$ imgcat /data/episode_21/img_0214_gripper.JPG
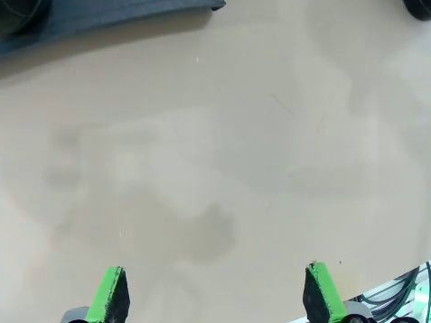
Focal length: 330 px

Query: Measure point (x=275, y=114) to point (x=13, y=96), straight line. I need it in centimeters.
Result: 24.2
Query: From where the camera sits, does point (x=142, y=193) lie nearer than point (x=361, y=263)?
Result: yes
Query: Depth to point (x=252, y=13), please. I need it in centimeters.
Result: 28.5
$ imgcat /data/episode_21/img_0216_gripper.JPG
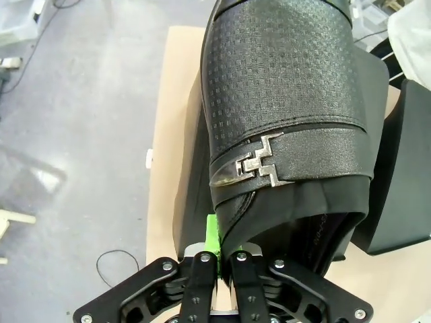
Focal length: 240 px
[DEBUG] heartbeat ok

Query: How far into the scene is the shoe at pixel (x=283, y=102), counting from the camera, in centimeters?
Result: 9.5
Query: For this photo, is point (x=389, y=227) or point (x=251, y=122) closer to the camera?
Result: point (x=251, y=122)
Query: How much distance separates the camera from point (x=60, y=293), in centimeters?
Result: 100.5
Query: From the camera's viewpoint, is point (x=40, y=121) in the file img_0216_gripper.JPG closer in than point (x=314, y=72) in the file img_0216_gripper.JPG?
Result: no
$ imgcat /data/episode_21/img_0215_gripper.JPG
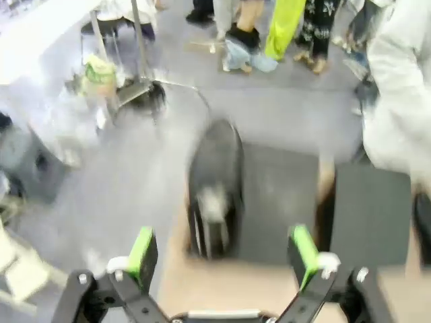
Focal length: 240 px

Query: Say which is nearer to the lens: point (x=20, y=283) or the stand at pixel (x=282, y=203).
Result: stand at pixel (x=282, y=203)
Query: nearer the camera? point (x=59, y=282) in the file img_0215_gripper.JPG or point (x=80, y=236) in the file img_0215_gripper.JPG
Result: point (x=59, y=282) in the file img_0215_gripper.JPG
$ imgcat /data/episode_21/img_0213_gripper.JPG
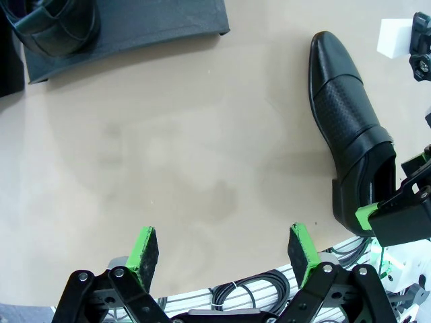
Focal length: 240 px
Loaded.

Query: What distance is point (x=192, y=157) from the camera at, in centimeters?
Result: 28.4
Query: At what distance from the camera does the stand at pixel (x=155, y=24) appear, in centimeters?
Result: 19.9
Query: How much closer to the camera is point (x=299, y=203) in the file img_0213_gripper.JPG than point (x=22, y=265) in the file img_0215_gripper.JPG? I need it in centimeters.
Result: 59.5
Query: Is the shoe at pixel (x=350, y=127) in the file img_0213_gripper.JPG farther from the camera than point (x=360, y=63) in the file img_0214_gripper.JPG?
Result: no
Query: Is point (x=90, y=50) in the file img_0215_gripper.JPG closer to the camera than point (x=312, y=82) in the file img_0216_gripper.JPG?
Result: no
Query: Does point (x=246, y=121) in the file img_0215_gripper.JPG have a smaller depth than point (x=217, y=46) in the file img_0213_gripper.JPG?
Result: no
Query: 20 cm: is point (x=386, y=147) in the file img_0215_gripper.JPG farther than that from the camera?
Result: yes
